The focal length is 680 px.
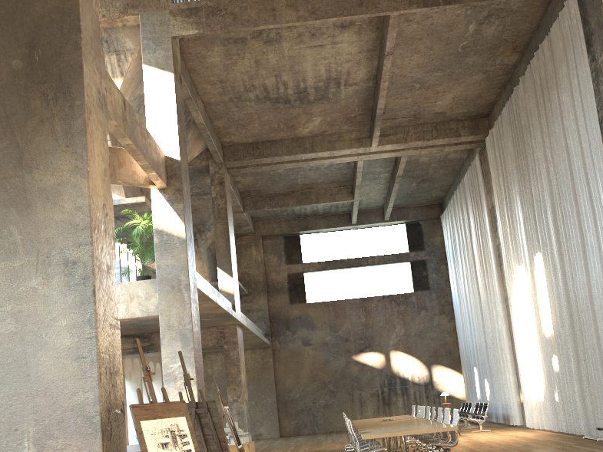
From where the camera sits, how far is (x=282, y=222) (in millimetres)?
29863

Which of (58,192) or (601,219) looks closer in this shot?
(58,192)

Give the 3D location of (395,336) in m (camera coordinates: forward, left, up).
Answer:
(28.67, -4.03, -4.75)

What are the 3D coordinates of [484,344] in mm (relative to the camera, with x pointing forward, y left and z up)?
(22745, -6260, -4065)

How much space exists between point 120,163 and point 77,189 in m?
6.94

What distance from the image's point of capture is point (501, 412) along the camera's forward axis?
70.1 ft

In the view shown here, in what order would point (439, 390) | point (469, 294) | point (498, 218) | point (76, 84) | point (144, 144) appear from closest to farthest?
point (76, 84) < point (144, 144) < point (498, 218) < point (469, 294) < point (439, 390)

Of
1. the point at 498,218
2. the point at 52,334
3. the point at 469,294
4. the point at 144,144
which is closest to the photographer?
the point at 52,334

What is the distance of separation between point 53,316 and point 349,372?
2382cm

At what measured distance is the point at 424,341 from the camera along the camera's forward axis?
28570 mm

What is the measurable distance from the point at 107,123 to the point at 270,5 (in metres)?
8.13

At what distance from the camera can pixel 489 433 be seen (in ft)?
61.5

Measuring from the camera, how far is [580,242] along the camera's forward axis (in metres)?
13.7

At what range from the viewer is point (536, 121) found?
15981mm

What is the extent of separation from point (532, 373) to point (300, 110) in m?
9.51

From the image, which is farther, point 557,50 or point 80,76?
point 557,50

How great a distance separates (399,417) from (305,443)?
257 inches

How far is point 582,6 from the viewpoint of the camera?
44.0 ft

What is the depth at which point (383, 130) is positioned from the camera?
68.6ft

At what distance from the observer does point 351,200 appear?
2610 centimetres

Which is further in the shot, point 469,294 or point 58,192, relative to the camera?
point 469,294

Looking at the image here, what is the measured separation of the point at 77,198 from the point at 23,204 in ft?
1.55

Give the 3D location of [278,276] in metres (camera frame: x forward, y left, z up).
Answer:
(29.59, 1.01, -2.23)
